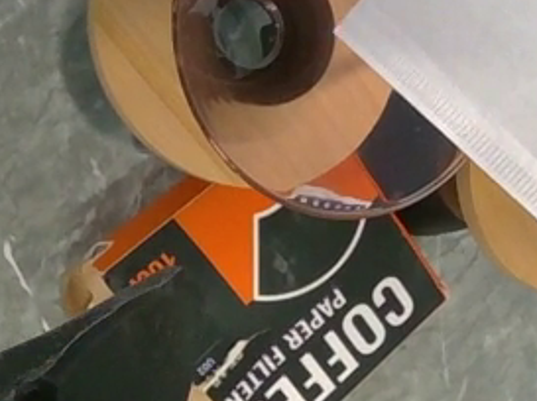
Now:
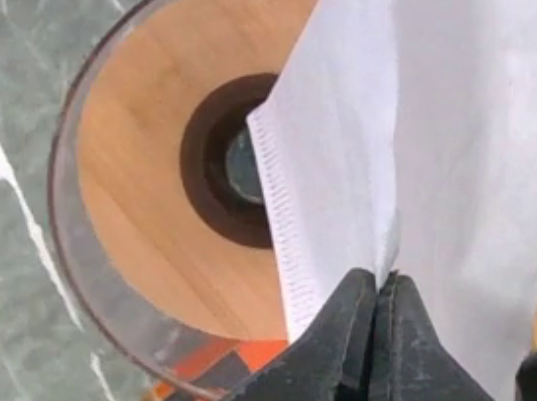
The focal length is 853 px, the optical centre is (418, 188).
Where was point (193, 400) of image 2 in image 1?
[138, 270]
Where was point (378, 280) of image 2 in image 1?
moved
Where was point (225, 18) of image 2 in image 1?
out of view
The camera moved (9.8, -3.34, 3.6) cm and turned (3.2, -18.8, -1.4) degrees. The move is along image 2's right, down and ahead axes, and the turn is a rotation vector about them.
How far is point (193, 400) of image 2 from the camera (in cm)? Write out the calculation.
In image 1: (138, 270)
Lens distortion: small
With the camera's turn undone = (138, 270) rotated by (-3.2, 18.8, 1.4) degrees = (424, 310)
Parallax in x = 424 - 193 = 231 px
Pixels from centre = 424 - 418 = 6 px
Depth = (focal length · move right - pixels from centre · move ahead) / parallax = (853 · 9.8 - 6 · 3.6) / 231 = (8359.4 - 21.6) / 231 = 8337.8 / 231 = 36.1 cm
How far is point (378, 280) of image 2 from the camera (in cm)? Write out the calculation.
In image 1: it moved, so can't triangulate
Depth ≈ 13.9 cm
